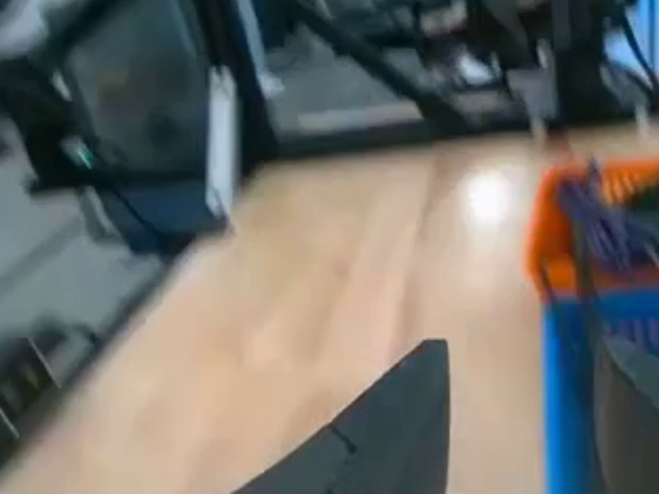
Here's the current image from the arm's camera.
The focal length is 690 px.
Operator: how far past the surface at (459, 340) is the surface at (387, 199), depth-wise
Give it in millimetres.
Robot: 231
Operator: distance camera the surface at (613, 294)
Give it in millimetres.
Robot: 296
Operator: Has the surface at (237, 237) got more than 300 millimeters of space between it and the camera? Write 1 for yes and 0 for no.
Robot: 1
